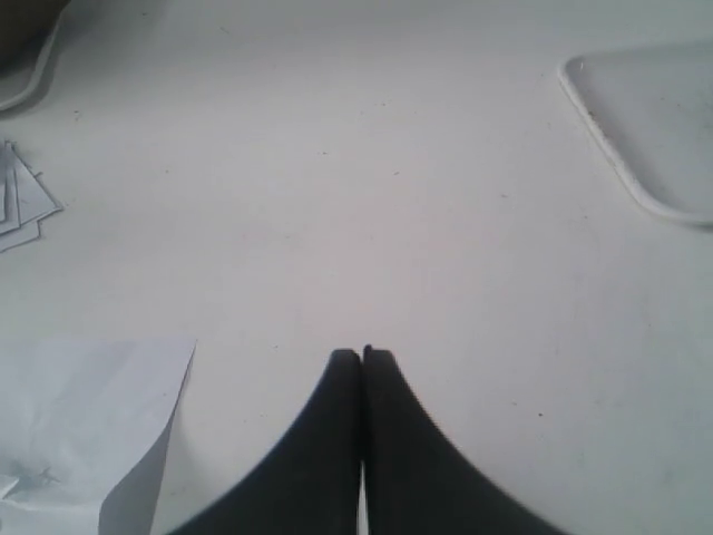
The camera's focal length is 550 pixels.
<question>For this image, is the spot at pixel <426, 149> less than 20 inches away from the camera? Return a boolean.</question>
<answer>true</answer>
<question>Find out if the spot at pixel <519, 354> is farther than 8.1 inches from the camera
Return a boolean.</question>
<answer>true</answer>
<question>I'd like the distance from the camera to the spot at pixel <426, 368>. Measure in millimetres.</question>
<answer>The spot at pixel <426, 368> sits about 263 millimetres away.</answer>
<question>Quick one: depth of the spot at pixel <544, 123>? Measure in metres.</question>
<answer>Maybe 0.398 metres.</answer>
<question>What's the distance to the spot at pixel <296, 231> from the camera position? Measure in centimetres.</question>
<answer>Roughly 33.6 centimetres from the viewpoint.</answer>
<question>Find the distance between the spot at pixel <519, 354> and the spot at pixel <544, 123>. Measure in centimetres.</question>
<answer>Roughly 20.2 centimetres.</answer>
